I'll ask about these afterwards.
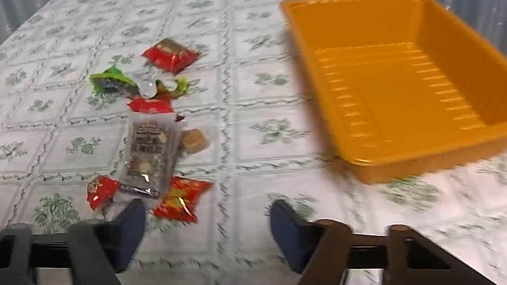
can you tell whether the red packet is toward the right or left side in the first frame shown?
left
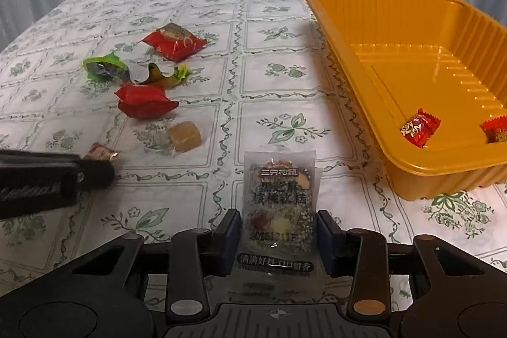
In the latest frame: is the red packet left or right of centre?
right
